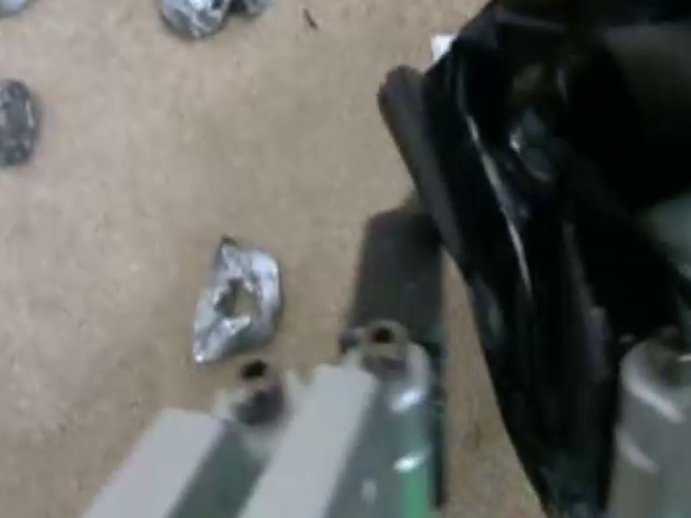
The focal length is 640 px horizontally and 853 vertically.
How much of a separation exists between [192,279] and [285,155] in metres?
0.085

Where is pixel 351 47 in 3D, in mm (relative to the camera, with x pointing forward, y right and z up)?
(463, 6, 116)

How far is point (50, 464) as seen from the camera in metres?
0.377

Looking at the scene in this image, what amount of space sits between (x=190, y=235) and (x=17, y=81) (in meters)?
0.153

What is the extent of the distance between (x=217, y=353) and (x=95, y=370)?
0.069 metres

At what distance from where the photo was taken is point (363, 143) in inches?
17.07

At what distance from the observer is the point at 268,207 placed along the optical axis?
42.0 centimetres

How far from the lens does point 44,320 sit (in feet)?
1.329

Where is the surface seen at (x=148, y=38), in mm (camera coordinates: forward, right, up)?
(472, -137, 118)

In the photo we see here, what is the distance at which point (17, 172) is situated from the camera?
0.439m

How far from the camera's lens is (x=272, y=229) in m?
0.414

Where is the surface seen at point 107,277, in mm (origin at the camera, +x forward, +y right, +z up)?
(411, -141, -8)

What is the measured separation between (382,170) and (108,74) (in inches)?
7.75

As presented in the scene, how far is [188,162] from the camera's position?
1.423 ft

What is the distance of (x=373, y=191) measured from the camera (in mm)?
420

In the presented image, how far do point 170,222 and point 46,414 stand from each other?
0.106 metres

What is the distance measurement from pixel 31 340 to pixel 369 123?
226 mm

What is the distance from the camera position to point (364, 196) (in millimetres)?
419
